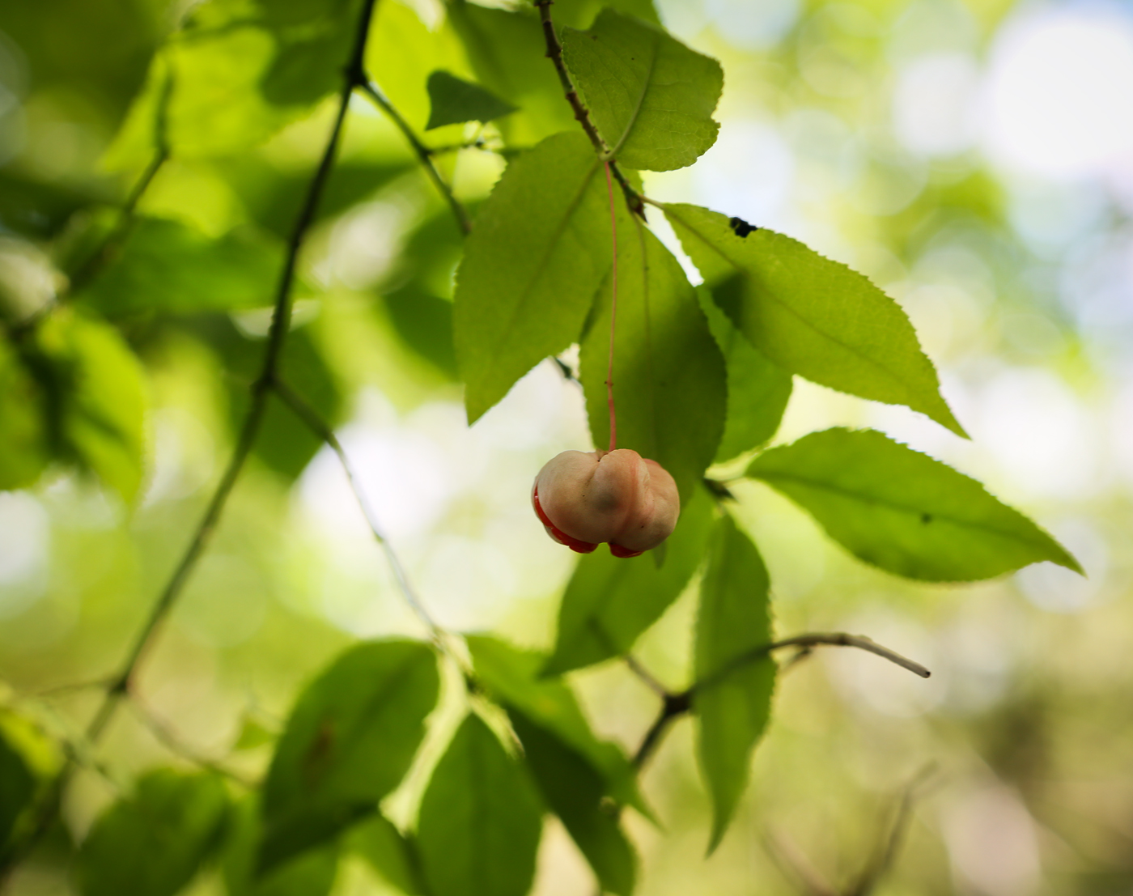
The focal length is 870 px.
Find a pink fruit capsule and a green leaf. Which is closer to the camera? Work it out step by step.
Pink fruit capsule: pixel (606, 501), depth ~ 7.5 cm
Green leaf: pixel (731, 678), depth ~ 10.1 cm
Depths: 7.5 < 10.1
Answer: pink fruit capsule
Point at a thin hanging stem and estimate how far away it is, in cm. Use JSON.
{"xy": [611, 312], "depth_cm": 8.7}
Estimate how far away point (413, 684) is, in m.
0.123
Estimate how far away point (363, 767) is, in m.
0.118
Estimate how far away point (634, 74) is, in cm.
7.2
